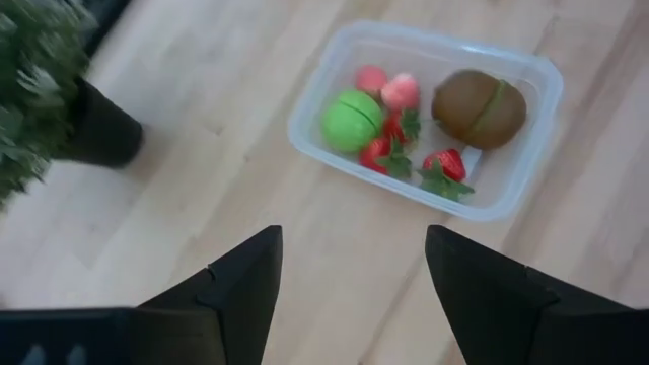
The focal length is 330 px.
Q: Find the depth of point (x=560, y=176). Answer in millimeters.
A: 244 mm.
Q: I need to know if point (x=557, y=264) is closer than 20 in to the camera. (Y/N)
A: Y.
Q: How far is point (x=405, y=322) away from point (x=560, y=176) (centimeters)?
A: 16.1 cm.
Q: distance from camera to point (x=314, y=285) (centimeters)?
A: 27.6 cm.
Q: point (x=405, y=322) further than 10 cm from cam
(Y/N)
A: Y.
